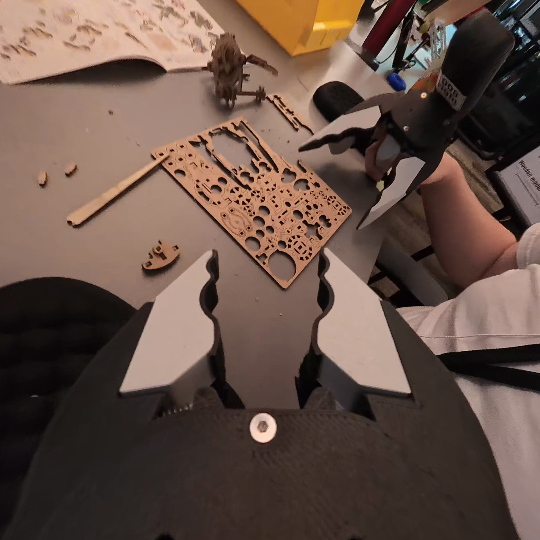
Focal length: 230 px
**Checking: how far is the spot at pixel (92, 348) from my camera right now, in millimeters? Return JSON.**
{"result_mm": 127}

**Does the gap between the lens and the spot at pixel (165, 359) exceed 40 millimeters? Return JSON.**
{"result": true}

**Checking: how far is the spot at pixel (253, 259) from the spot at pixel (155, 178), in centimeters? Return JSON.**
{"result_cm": 11.4}

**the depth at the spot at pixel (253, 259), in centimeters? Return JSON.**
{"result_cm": 21.6}

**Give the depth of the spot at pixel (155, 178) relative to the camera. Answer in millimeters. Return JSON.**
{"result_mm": 205}

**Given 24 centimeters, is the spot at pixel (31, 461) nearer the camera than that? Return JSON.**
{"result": true}

